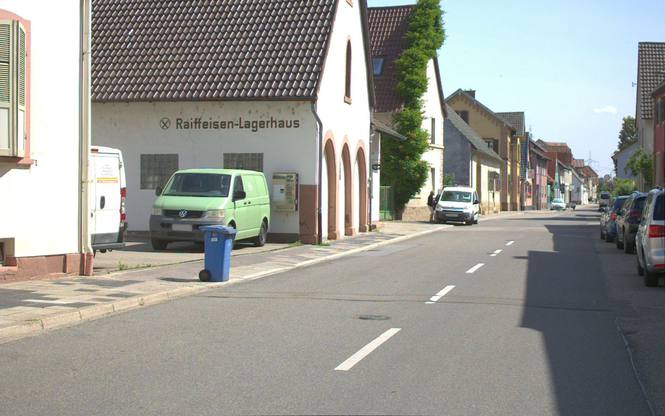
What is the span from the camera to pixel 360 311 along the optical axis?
15023mm

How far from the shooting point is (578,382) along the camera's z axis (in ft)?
32.1

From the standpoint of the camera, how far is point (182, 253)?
26.5 m

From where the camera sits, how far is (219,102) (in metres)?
33.4

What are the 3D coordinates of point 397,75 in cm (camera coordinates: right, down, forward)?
(334, -631, 5883)

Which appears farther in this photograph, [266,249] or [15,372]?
[266,249]

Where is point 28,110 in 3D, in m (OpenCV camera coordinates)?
(-4.24, -1.30, 16.68)

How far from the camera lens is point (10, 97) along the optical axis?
16.4 meters

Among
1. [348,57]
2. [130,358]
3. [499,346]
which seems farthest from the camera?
[348,57]

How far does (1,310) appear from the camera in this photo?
13732 mm

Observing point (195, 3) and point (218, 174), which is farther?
point (195, 3)

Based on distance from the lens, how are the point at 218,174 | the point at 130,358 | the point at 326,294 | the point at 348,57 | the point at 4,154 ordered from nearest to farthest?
the point at 130,358 < the point at 4,154 < the point at 326,294 < the point at 218,174 < the point at 348,57

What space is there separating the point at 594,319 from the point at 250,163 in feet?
64.3

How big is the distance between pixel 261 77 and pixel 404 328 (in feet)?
66.9

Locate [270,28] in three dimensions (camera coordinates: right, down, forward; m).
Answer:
(-1.74, -5.05, 34.52)

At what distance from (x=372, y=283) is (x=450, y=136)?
45813 mm

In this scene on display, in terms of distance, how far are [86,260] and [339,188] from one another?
1795 centimetres

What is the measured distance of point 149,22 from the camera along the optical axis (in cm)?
3640

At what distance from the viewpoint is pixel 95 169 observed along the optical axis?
1859 centimetres

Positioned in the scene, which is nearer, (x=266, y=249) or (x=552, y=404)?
(x=552, y=404)

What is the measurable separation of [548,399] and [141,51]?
2784 centimetres

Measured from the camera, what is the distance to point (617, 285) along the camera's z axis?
66.4 feet

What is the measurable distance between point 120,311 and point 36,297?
1308 mm
